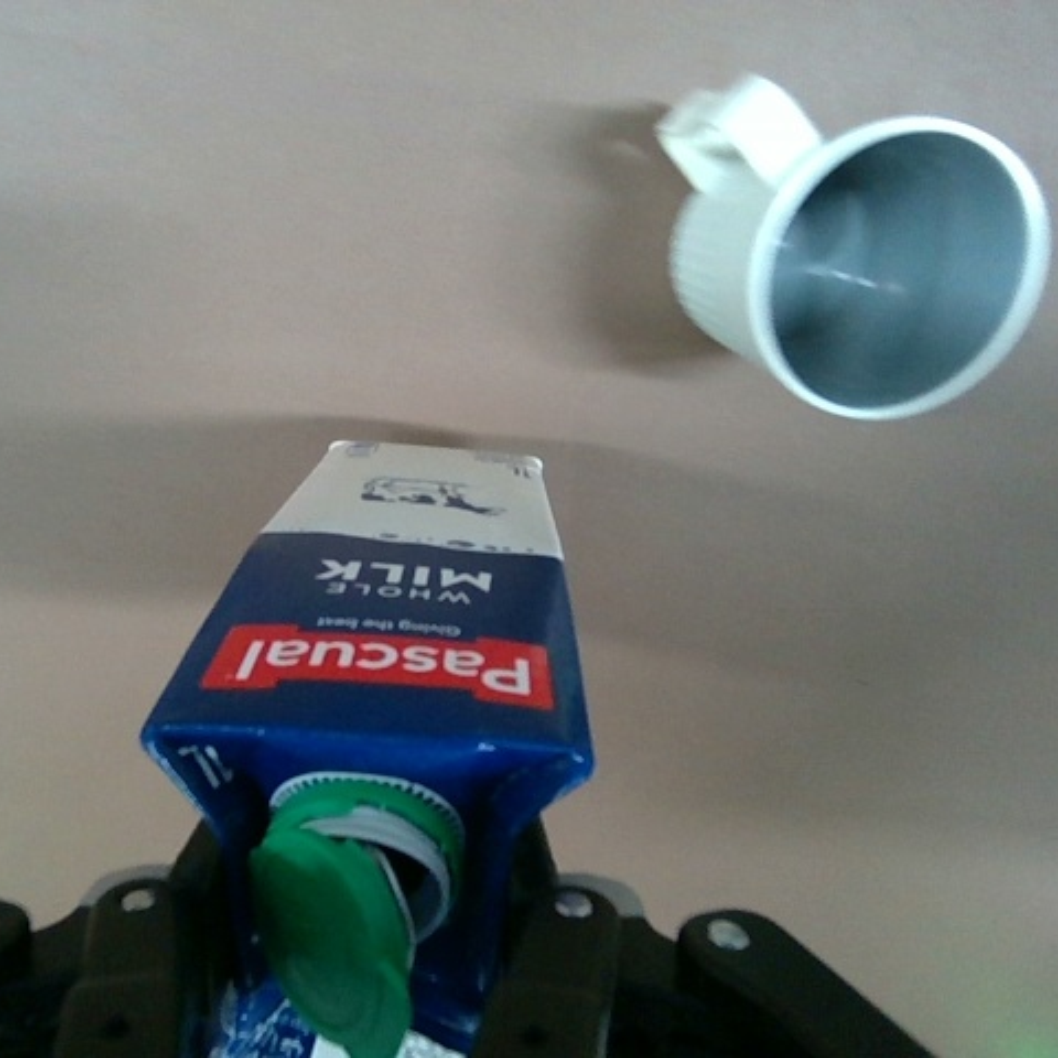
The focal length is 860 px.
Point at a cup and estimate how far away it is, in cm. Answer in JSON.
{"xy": [871, 263], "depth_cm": 31.5}
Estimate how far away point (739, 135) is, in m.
0.236
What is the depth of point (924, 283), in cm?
28.4
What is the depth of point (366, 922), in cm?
11.3
